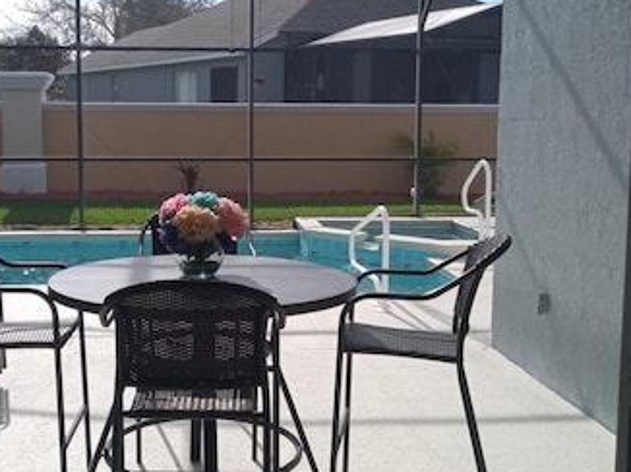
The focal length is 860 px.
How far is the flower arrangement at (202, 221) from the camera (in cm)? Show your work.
Opposite edges: (159, 225), (249, 225)
True span ~ 29.4 cm
Span in pixels = 249 - 159 = 90 px
Depth = focal length * true span / span in pixels = 860 * 29.4 / 90 = 280.9 cm
